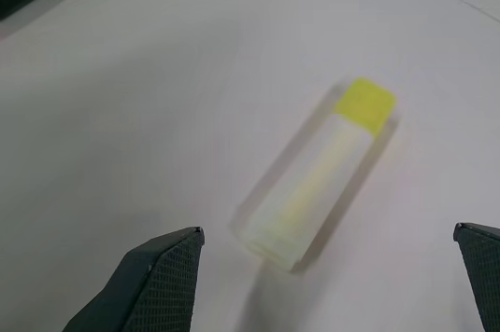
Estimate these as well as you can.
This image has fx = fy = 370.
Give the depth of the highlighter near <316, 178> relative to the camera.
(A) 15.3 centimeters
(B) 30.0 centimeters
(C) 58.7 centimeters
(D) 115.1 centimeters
(A) 15.3 centimeters
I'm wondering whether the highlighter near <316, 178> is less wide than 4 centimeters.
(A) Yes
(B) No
(A) Yes
